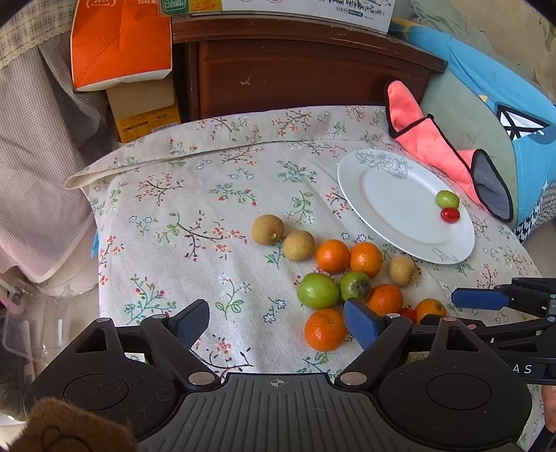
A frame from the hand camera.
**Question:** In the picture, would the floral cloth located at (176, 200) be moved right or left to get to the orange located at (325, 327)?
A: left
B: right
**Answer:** B

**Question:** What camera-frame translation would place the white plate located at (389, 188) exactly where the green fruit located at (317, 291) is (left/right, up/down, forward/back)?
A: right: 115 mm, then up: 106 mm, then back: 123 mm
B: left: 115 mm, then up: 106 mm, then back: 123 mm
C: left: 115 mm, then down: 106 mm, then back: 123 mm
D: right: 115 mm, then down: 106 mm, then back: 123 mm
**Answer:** C

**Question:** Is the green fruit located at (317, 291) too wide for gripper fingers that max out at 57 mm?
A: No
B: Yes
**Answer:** A

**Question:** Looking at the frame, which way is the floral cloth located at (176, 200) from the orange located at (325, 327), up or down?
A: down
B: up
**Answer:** B

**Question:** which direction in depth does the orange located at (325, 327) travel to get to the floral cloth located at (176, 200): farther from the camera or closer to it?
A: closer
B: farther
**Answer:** B

